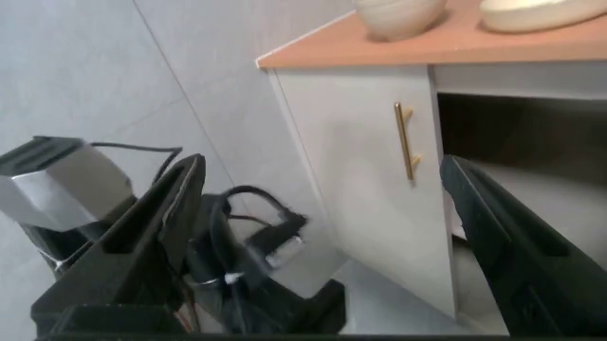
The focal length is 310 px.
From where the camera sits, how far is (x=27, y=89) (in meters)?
0.520

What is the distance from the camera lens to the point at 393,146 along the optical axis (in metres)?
0.559

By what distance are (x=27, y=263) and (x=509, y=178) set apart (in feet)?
3.241

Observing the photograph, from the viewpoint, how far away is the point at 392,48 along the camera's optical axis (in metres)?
0.450

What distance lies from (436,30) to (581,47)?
0.690 feet

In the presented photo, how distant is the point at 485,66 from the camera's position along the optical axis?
0.367 metres

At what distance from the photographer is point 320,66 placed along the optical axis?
1.843ft

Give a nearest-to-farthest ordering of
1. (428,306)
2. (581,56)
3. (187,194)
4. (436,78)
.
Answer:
(187,194)
(581,56)
(436,78)
(428,306)

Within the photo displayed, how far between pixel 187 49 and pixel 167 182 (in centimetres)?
62.0

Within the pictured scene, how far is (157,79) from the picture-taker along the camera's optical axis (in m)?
0.621

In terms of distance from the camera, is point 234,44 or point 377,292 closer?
point 234,44

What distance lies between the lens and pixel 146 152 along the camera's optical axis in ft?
2.137

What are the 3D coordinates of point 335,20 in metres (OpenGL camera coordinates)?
(0.088, 0.399, -0.824)

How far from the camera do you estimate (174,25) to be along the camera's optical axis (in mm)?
609

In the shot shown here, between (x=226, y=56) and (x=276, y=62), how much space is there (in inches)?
4.83

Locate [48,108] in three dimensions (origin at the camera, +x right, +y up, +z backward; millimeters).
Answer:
(-447, 108, -542)

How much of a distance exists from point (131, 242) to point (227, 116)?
2.185 feet

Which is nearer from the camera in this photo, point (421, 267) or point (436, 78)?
point (436, 78)

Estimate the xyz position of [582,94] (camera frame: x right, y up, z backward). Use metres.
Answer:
(0.289, 0.078, -0.318)

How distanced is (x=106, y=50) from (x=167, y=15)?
5.14 inches

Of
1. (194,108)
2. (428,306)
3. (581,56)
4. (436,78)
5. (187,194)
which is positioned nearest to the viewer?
(187,194)

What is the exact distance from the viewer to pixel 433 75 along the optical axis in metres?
0.428

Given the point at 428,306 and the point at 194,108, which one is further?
the point at 428,306
